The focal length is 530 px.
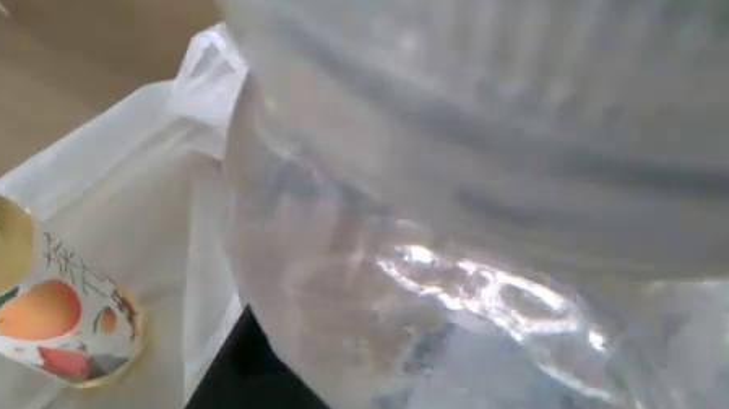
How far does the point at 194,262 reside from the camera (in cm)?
39.0

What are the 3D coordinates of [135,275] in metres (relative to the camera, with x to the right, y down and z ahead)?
(-0.162, 0.051, 0.393)

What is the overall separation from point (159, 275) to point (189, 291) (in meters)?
0.03

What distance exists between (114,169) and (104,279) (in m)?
0.08

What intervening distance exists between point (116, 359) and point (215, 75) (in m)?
0.19

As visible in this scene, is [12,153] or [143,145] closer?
[143,145]

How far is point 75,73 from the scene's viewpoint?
0.59m

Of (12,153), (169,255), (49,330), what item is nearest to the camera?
(49,330)

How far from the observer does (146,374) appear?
0.34 m

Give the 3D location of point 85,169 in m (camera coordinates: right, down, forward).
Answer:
(-0.188, -0.023, 0.381)

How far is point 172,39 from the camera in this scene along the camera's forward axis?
613 millimetres

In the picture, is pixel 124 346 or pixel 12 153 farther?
pixel 12 153

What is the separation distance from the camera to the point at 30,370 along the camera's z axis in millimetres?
355

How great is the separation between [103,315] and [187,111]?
0.482 ft

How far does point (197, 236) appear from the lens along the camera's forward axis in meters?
0.41

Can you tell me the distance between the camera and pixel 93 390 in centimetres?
34.5

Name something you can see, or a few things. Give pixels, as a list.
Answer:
- water bottle [552, 271]

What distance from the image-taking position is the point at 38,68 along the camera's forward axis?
607 millimetres
